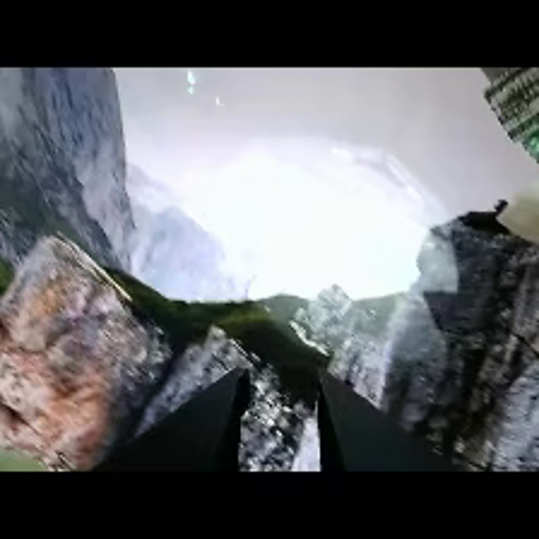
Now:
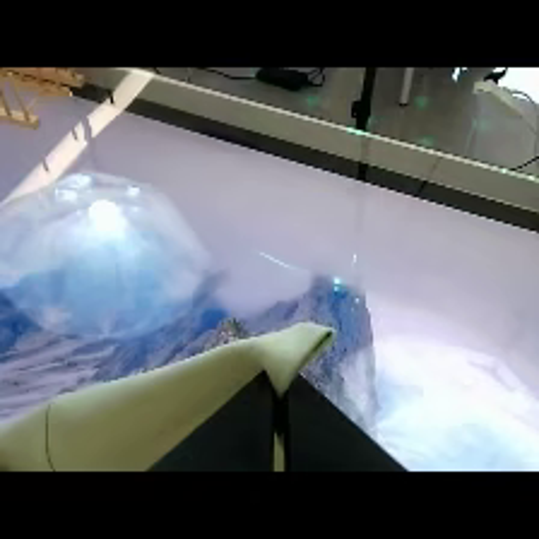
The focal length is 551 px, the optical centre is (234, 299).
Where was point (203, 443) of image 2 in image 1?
on the gripper
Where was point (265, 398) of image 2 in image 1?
on the gripper
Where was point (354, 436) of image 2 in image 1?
on the gripper
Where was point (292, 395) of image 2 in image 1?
on the gripper
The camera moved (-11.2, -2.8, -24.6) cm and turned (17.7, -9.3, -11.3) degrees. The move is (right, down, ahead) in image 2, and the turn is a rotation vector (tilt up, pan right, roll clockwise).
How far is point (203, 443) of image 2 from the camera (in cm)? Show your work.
Match in image 1: it moves with the camera, so can't triangulate
Estimated depth ≈ 11.4 cm
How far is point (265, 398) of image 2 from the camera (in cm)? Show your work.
Match in image 1: it moves with the camera, so can't triangulate
Estimated depth ≈ 14.1 cm
